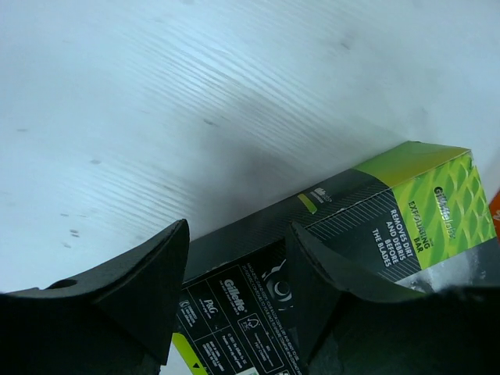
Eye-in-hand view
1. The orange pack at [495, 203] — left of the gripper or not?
No.
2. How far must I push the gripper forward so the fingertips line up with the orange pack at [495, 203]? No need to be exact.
5 centimeters.
